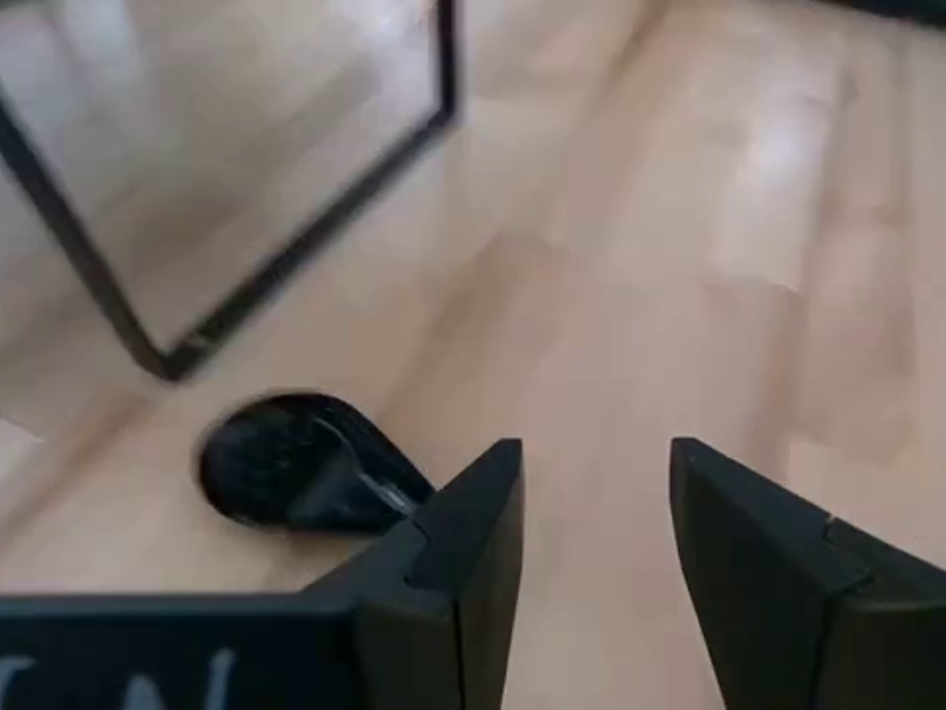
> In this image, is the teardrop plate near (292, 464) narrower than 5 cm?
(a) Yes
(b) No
b
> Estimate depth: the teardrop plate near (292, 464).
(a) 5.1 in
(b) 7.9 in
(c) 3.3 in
b
